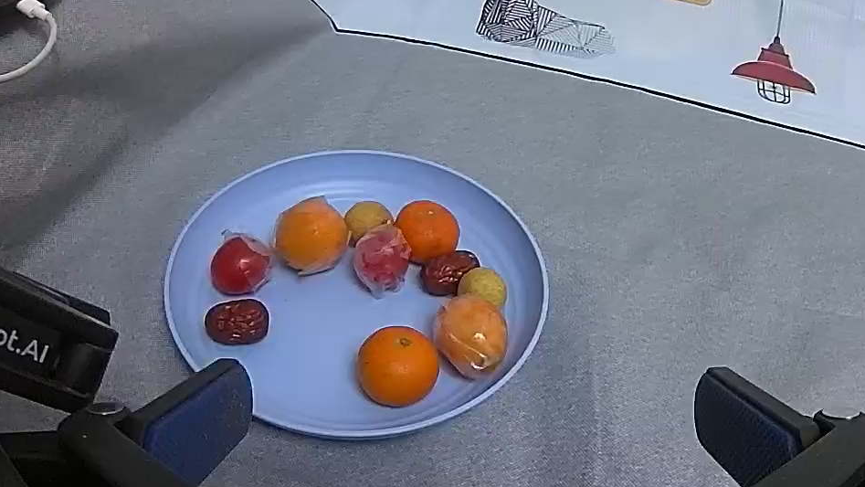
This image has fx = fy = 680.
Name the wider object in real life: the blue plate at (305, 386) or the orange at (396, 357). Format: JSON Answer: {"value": "blue plate"}
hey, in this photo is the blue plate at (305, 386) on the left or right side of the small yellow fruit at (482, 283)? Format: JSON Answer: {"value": "left"}
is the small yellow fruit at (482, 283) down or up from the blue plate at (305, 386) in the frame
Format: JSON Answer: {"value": "up"}
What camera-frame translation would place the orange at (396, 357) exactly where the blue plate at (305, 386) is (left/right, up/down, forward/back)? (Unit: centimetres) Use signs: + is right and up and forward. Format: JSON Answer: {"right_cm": -4.6, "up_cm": -1.8, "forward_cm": 0.9}
